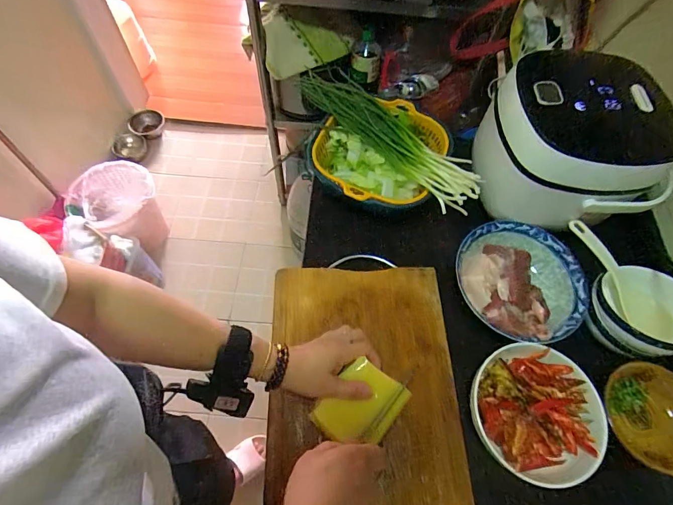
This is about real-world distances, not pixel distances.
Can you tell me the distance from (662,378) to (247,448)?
3.353 ft

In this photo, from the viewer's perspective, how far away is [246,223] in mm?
1467

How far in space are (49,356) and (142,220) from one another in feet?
3.782

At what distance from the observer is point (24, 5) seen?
4.265 feet

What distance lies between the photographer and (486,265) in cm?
53.3

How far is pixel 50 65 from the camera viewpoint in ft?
4.733

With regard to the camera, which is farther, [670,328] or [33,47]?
[33,47]

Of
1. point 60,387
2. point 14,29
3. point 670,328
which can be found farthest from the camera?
point 14,29

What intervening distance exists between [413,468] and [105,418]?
0.357 m

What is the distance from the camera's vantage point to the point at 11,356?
198 mm

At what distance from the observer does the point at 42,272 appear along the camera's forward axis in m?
0.280

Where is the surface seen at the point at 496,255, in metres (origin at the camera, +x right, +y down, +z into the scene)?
(0.236, 0.004, 0.551)

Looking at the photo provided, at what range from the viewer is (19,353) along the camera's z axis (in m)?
0.202

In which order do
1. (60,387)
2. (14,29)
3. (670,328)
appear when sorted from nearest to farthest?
(60,387)
(670,328)
(14,29)

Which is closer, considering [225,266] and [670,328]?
[670,328]

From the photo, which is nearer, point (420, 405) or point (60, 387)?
point (60, 387)

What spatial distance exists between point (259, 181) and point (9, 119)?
3.316ft

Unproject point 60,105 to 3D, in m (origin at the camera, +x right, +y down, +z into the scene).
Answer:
(-1.125, -0.600, 1.533)

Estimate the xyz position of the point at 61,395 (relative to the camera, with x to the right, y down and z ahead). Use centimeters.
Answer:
(-15.1, 7.9, 20.9)

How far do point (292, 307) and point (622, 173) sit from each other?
17.78 inches

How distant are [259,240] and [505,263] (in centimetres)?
104.2

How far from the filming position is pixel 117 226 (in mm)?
1174

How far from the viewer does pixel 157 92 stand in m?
1.828
